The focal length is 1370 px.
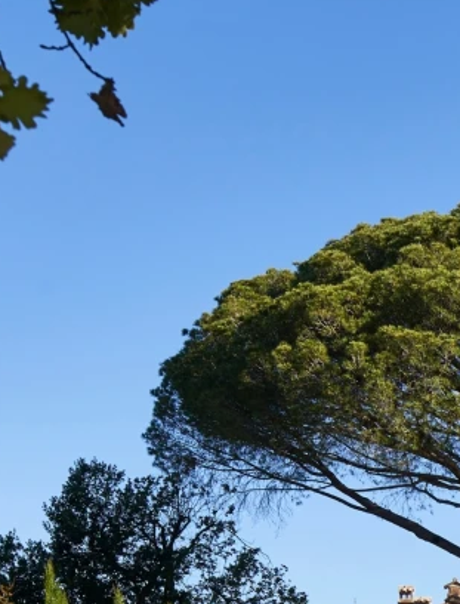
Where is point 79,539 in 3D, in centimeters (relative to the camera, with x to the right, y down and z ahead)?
(-349, 549, 3160)

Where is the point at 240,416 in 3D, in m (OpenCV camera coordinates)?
(0.16, 1.75, 20.85)

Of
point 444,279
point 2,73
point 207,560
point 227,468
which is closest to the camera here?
point 2,73

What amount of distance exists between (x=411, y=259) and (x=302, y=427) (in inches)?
117

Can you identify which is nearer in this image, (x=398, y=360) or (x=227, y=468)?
(x=398, y=360)

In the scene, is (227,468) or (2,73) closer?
(2,73)

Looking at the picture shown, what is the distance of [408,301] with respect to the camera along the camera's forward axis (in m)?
18.9

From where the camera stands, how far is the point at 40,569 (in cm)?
3165

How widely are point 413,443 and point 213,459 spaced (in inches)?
181

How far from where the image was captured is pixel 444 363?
18647 mm

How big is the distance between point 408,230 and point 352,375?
119 inches

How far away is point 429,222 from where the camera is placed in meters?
20.6

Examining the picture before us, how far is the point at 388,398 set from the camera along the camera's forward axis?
60.8ft

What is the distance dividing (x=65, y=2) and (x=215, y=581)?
96.8 ft

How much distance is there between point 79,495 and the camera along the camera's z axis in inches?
1248

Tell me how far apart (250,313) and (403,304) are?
3.08 m

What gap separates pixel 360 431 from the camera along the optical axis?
1957cm

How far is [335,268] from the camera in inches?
812

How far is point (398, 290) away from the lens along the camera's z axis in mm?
18959

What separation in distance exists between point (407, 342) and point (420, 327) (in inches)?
25.7

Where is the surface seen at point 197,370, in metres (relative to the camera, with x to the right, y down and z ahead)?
(-0.51, 1.08, 21.48)

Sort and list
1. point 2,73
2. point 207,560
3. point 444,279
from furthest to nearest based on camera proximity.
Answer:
point 207,560, point 444,279, point 2,73
